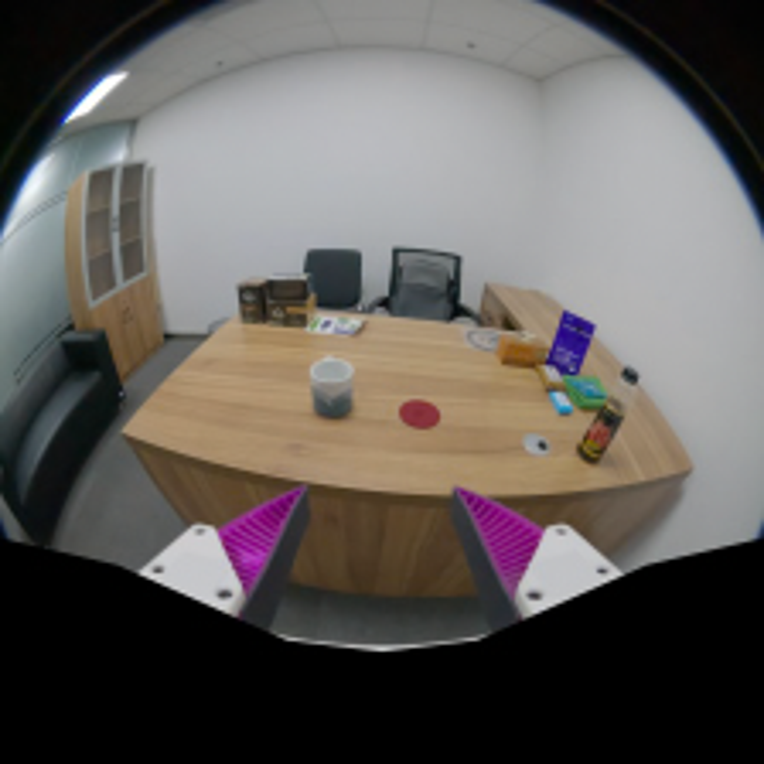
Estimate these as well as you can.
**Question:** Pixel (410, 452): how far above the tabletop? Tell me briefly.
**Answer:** Its height is 0.0 cm.

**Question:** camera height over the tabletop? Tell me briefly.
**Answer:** The camera is at 42.2 cm.

